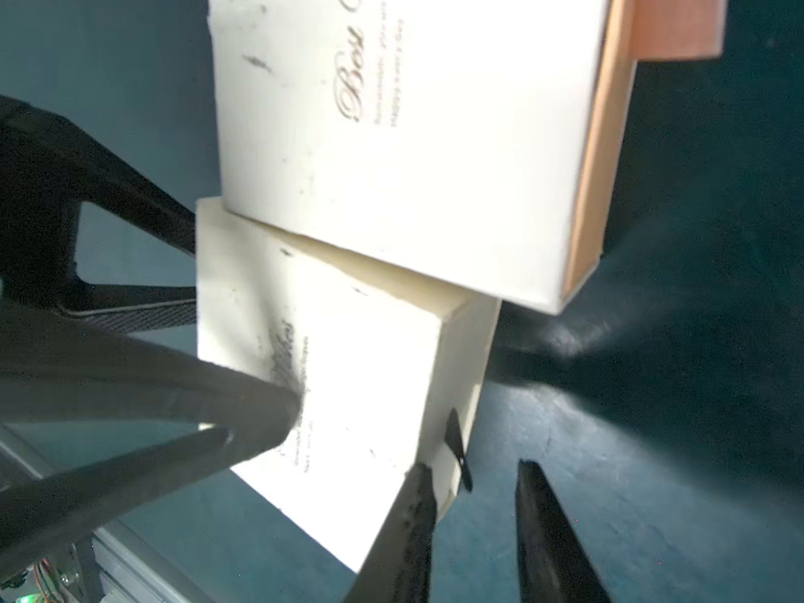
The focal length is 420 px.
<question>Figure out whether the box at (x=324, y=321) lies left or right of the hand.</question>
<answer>left</answer>
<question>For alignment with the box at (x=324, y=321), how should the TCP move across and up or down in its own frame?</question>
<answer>3.2 centimeters left, 3.1 centimeters up</answer>
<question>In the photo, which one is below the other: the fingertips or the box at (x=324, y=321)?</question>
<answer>the fingertips</answer>
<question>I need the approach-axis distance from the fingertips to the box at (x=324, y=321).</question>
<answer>1.9 centimeters</answer>
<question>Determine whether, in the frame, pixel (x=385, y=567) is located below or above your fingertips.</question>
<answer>below</answer>
